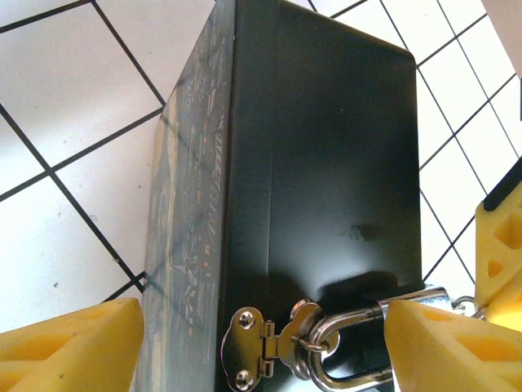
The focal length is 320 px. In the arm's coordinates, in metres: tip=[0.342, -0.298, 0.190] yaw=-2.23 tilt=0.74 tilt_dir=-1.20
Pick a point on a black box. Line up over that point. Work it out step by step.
Black box: at (326, 163)
Going straight down, the gripper lands at: (264, 315)
Gap right in the picture ≈ 0.025 m
Gap up in the picture ≈ 0.048 m
Picture right, in the arm's axes = (cos(yaw), sin(yaw)) = (cos(-2.23), sin(-2.23)) = (-0.612, -0.790)
Picture up, in the arm's axes = (-sin(yaw), cos(yaw)) = (0.790, -0.612)
Move = gap right * picture right + gap up * picture up = 0.025 * (-0.612, -0.790) + 0.048 * (0.790, -0.612) = (0.023, -0.049) m
New position = tip + move = (0.342, -0.298) + (0.023, -0.049) = (0.365, -0.347) m
Length of the move = sqrt(0.023^2 + (-0.049)^2) = 0.054 m
Lined up to begin with (within 0.02 m)? 0.054 >= 0.02, so no
